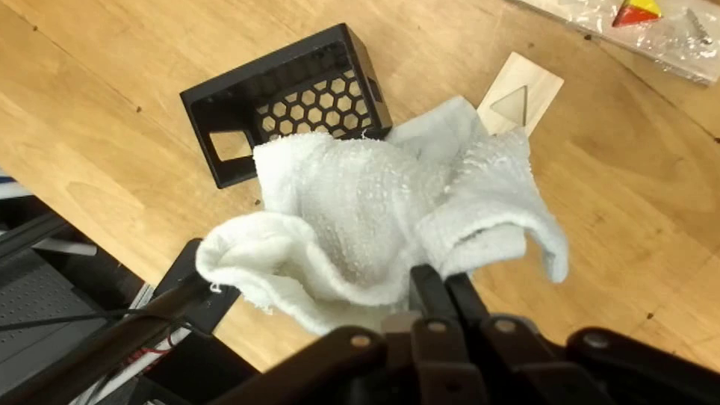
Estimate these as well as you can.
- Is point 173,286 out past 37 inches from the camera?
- no
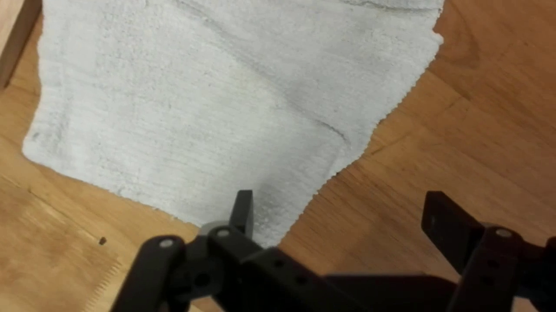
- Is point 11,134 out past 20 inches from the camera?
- no
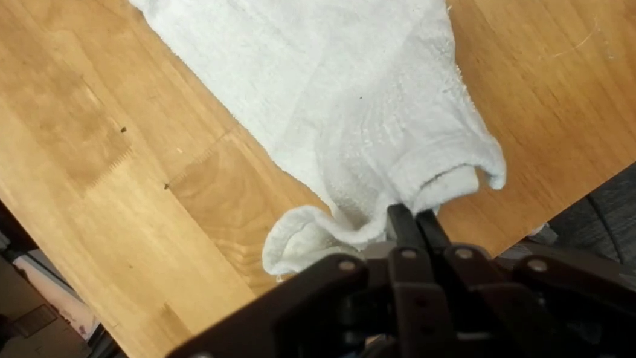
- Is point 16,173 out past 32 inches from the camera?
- no
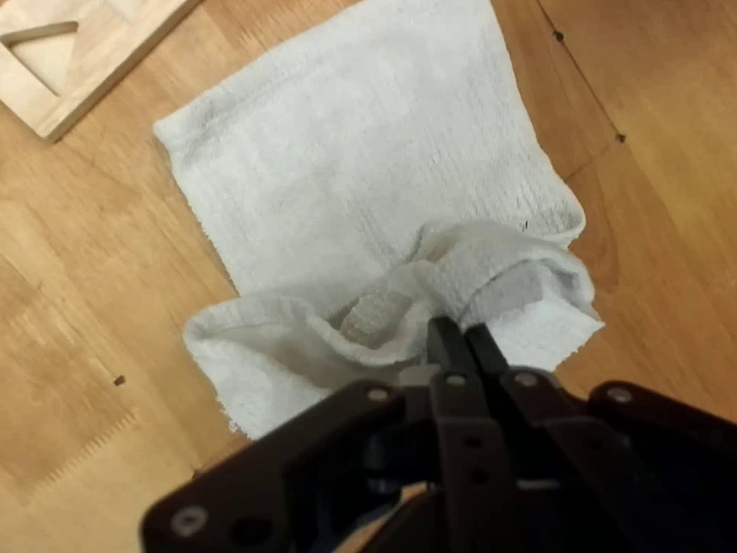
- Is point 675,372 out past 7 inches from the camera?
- yes
